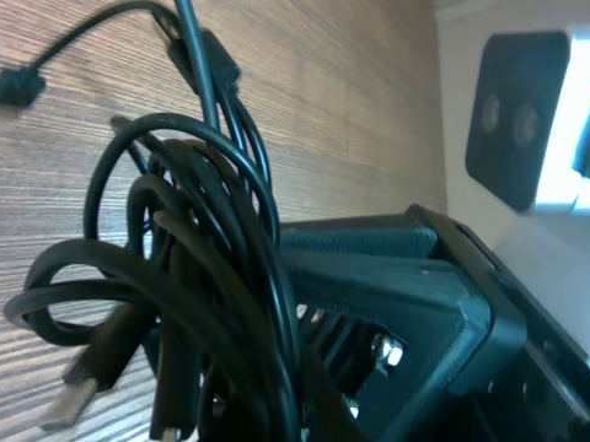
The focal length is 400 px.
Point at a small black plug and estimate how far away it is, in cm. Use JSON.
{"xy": [19, 85], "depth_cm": 20.0}
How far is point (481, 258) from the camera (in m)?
0.117
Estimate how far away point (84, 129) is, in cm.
22.7
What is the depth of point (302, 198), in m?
0.409
